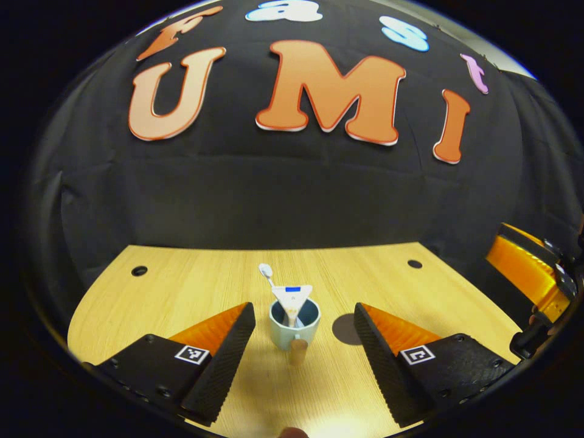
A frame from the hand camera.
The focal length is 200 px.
(1) What's the range from the camera to the surface at <295, 123> in inches?
Solution: 17.0 inches
(2) i need the depth for the surface at <191, 291>
Give it in inches.
Solution: 17.1 inches
(3) Calculate the distance from the surface at <418, 309> to the surface at <191, 291>. Give it in inches.
Solution: 23.6 inches
(4) how far is the surface at <358, 215> from the surface at <464, 198> in real life
Give it in inches.
Solution: 19.5 inches
(5) The surface at <464, 198> — depth in inches?
Solution: 21.6 inches
(6) How far is the surface at <295, 123> to the surface at <143, 198> in inches?
Solution: 20.7 inches
(7) Estimate depth: the surface at <280, 117>. Give it in inches.
Solution: 16.7 inches
(8) The surface at <143, 198> is how far from the camera in inches?
Solution: 19.2 inches
